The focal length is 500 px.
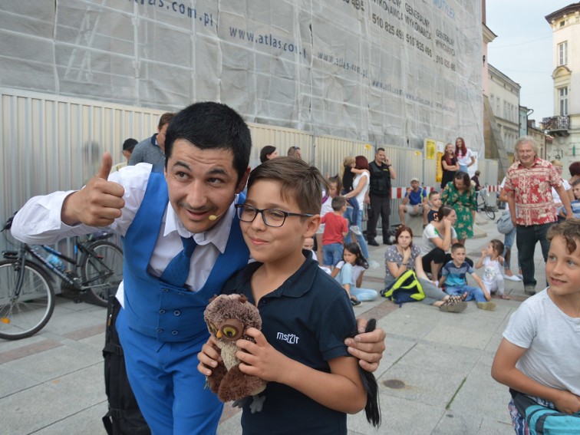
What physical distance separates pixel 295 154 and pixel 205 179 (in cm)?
545

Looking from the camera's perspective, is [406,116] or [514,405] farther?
[406,116]

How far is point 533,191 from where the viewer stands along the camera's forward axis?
19.0ft

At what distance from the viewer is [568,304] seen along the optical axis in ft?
6.80

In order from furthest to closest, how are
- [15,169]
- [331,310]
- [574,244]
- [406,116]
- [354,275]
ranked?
[406,116]
[354,275]
[15,169]
[574,244]
[331,310]

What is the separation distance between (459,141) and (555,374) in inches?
430

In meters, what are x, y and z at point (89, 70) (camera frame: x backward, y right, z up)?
(-6.11, -2.42, 1.78)

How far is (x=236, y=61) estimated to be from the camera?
836 cm

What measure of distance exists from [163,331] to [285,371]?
55cm

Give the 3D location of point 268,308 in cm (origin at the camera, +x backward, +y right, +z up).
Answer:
(-152, -6, -27)

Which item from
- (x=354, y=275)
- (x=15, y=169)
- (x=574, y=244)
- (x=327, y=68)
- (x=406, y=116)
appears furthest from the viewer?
(x=406, y=116)

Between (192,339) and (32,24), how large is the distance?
16.9 feet

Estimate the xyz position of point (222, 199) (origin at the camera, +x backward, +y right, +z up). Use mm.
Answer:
(-1620, -218, 57)

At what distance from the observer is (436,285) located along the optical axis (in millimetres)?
6195

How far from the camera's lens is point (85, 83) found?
6.10 m

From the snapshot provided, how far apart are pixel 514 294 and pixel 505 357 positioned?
5.01 meters

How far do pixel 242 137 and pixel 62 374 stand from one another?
9.55 feet

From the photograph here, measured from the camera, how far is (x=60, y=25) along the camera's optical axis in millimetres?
5753

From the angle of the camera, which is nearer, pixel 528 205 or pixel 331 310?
pixel 331 310

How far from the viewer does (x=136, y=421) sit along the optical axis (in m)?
2.08

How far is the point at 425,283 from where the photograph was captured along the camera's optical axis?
6028 millimetres

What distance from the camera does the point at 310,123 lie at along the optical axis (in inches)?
409

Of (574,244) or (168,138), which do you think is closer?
(168,138)
